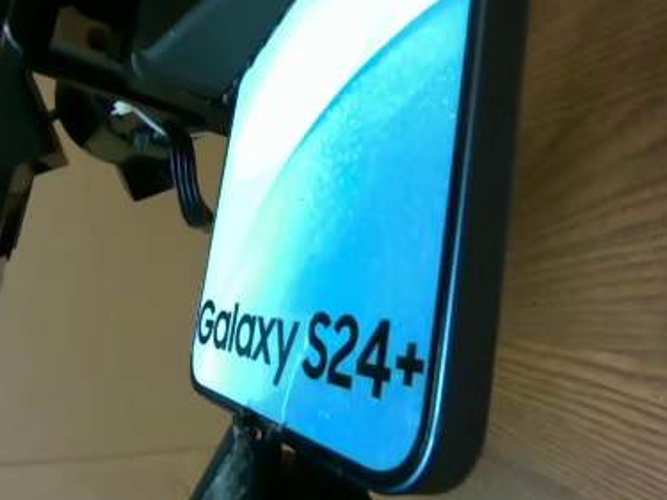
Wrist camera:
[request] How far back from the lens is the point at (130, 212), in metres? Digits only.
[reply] 0.802
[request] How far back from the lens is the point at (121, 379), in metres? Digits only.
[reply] 0.798
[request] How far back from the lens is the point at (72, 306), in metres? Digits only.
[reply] 0.773
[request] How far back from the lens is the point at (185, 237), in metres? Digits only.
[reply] 0.832
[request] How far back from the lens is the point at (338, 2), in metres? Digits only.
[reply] 0.087
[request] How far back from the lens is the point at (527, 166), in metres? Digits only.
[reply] 0.335
